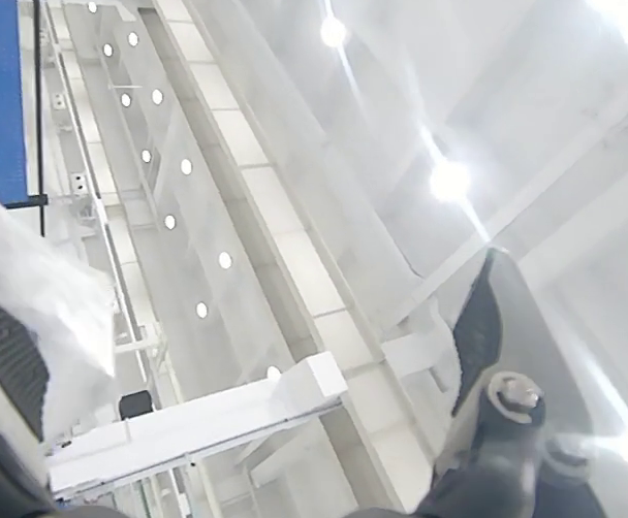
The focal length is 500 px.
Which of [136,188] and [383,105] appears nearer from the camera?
[383,105]

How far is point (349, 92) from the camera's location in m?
5.496

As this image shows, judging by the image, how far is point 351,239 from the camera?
580.7 centimetres

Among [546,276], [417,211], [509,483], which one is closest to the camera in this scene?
[509,483]

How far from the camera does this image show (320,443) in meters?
6.115

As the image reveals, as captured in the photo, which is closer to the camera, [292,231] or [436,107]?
[436,107]

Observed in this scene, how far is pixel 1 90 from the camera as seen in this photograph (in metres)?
2.231

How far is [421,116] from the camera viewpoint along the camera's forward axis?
483.2 cm

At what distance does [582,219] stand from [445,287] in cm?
138.8

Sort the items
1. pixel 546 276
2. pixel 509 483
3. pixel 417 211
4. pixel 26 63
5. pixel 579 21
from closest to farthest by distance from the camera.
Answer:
1. pixel 509 483
2. pixel 26 63
3. pixel 579 21
4. pixel 546 276
5. pixel 417 211

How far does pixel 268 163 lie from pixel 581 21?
3.760m

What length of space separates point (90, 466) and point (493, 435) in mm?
6204

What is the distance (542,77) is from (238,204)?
3859 mm

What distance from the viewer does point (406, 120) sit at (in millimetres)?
5057

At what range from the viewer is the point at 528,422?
8.3cm

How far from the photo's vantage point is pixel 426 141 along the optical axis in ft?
15.992

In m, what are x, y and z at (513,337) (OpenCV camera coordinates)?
(0.037, 0.015, 0.101)

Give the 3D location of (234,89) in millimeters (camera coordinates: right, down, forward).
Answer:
(-1081, -2388, 6723)

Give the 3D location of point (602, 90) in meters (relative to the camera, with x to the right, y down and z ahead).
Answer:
(2.073, -1.225, 3.776)

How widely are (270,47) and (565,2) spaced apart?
11.619ft

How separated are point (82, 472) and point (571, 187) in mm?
5526

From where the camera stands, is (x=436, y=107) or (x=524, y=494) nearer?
(x=524, y=494)

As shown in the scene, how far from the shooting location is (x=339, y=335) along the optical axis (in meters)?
5.748
